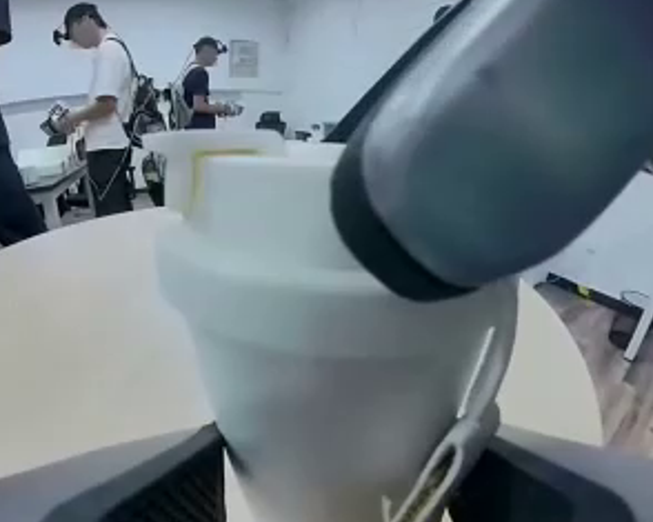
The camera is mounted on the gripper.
Is pixel x=129, y=432 nearer the camera than the white tapered bottle at x=305, y=374, or is it the reverse?
the white tapered bottle at x=305, y=374
Give me the range from the camera to pixel x=583, y=385. No need to be exact.
about 244 mm
Please report the distance between the lens and pixel x=134, y=267. No need to be exact.
about 474 mm
